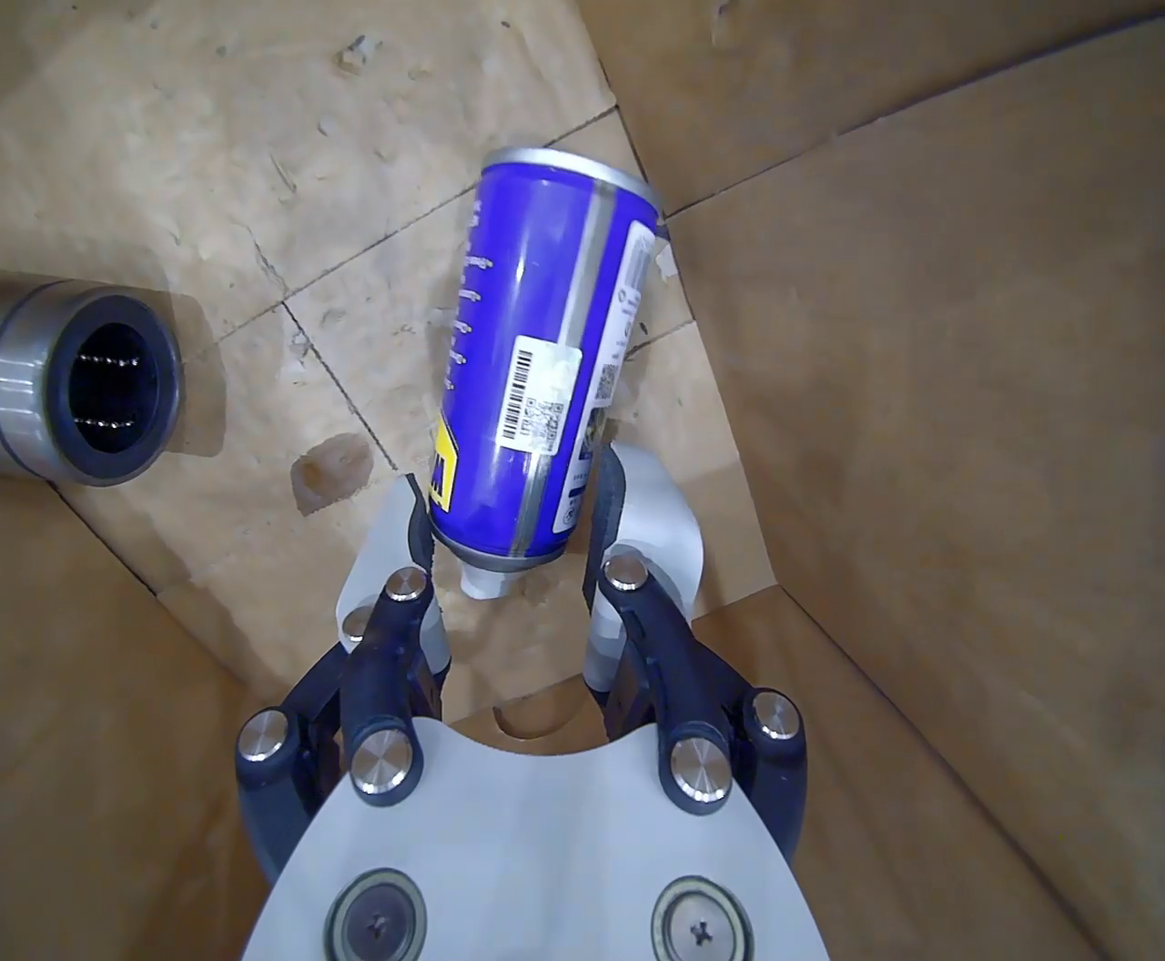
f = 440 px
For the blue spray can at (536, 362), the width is 40 mm.
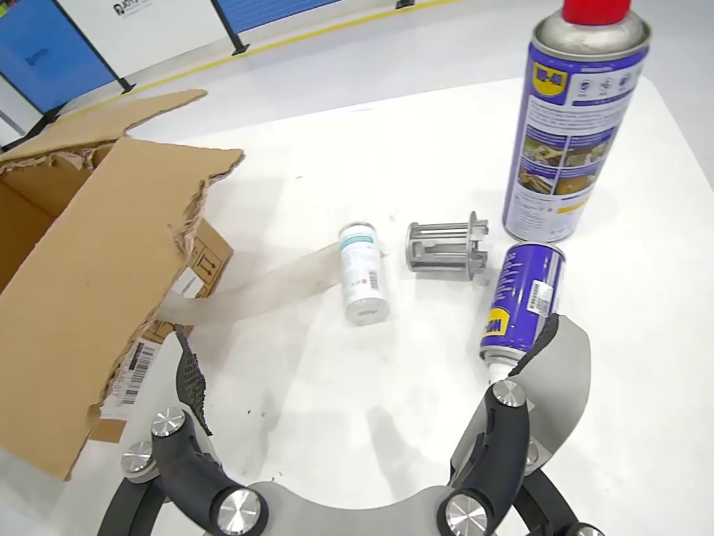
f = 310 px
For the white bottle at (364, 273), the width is 40 mm.
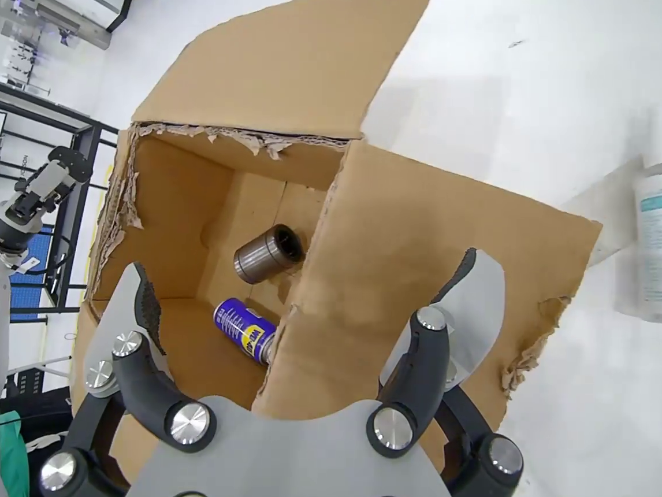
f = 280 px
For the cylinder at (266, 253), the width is 49 mm.
